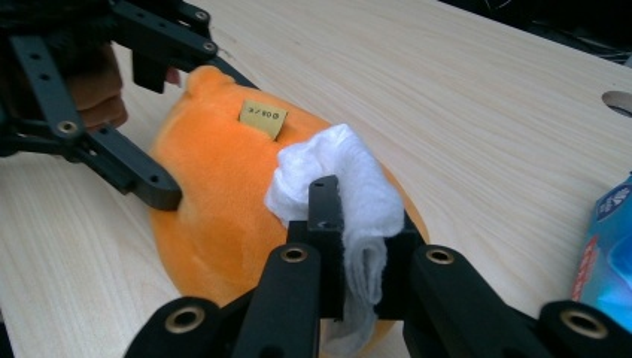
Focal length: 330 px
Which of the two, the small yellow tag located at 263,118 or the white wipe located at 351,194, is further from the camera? small yellow tag
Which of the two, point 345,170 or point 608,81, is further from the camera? point 608,81
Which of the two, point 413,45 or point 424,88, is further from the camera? point 413,45
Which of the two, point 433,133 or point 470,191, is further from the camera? point 433,133
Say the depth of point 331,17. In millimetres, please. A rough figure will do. 462
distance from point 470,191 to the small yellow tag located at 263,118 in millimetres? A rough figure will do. 193
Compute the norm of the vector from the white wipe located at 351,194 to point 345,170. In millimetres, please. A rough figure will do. 13
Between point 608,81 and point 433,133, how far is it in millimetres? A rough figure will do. 239
